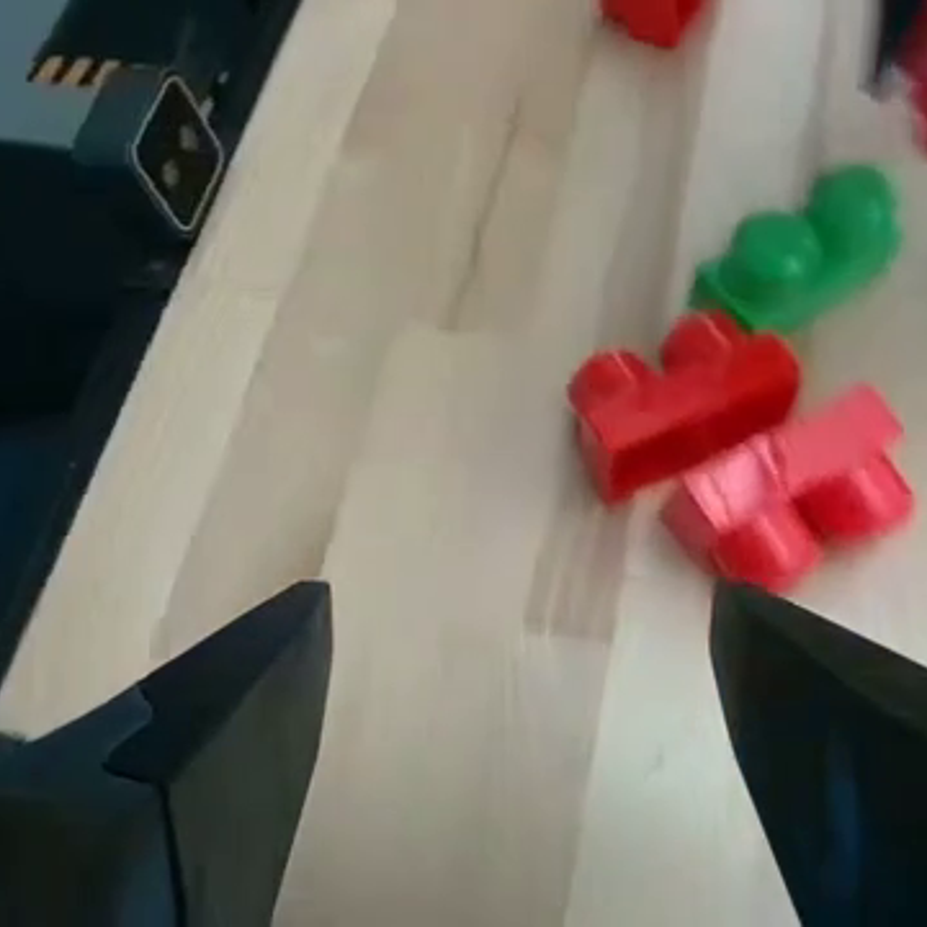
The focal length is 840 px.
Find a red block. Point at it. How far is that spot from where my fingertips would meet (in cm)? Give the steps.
Where the fingertips would meet: at (525, 612), depth: about 10.9 cm
Red block: at (807, 490), depth: about 23.2 cm
Forward = object depth - fingertip depth = 23.2 - 10.9 = 12.3 cm
Right of the fingertips: about 9.0 cm
Down from the fingertips: about -1.3 cm
Distance = sqrt(forward^2 + right^2 + down^2) = sqrt(12.3^2 + 9.0^2 + (-1.3)^2) = 15.3 cm
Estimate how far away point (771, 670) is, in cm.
8.9
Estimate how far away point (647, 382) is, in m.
0.249
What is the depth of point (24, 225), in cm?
59.5
